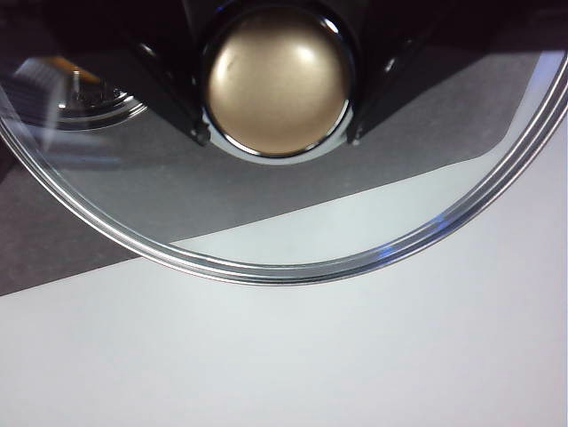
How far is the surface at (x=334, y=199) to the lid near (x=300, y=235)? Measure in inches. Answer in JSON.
{"estimate_in": 4.5}
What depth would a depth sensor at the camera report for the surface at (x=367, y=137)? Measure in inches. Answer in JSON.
{"estimate_in": 30.4}
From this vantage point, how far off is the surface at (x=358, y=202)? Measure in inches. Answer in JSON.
{"estimate_in": 34.4}
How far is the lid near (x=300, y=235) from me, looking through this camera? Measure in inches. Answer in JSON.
{"estimate_in": 33.5}
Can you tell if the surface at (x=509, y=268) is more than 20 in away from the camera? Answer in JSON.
{"estimate": true}
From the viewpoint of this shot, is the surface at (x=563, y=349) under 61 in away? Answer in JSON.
{"estimate": true}
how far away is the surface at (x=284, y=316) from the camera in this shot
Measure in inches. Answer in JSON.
{"estimate_in": 29.8}
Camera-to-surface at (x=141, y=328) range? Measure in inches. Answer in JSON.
{"estimate_in": 30.8}
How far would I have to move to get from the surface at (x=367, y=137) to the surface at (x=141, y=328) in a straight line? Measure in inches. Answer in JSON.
{"estimate_in": 22.4}
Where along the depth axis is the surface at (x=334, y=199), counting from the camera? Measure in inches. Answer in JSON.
{"estimate_in": 34.9}
